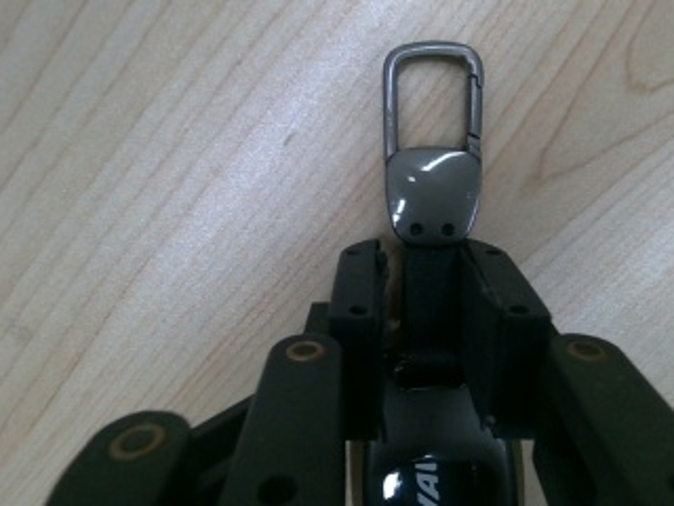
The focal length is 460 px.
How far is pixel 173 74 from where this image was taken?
106 mm

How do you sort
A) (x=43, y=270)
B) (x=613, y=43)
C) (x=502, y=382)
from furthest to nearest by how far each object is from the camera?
(x=43, y=270) > (x=613, y=43) > (x=502, y=382)

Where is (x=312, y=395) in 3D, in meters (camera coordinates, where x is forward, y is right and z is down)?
(0.062, -0.003, 0.019)

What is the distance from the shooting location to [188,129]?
109 millimetres

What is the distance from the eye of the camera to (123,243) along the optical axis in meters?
0.117

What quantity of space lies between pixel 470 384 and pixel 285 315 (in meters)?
0.050

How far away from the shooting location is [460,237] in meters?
0.087

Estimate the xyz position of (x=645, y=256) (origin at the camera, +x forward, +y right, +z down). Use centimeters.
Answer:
(10.4, 7.4, 0.1)

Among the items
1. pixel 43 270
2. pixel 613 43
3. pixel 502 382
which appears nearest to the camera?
pixel 502 382

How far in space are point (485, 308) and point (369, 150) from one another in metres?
0.048

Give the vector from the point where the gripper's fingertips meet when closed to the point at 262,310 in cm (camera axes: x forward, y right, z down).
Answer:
(0.5, -3.7, 0.7)

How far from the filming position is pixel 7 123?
0.113m

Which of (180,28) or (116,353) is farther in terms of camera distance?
(116,353)

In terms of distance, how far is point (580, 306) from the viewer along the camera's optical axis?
0.356 feet

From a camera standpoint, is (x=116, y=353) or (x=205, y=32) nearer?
(x=205, y=32)

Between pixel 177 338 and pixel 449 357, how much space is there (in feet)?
0.231

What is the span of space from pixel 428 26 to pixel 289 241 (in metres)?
0.058

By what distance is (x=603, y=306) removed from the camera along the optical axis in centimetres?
10.8

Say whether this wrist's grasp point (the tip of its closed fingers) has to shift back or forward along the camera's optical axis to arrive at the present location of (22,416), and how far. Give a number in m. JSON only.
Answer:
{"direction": "forward", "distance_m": 0.019}

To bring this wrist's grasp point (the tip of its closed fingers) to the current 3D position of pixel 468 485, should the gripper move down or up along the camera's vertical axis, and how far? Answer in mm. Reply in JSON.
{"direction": "down", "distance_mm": 37}

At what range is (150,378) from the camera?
0.125 m

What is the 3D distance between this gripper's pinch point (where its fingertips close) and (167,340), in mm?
65

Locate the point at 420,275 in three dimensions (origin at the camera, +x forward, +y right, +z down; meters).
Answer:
(0.090, 0.017, 0.004)

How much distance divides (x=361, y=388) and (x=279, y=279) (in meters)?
0.046

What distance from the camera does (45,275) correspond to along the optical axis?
121 millimetres

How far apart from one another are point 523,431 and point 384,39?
84mm
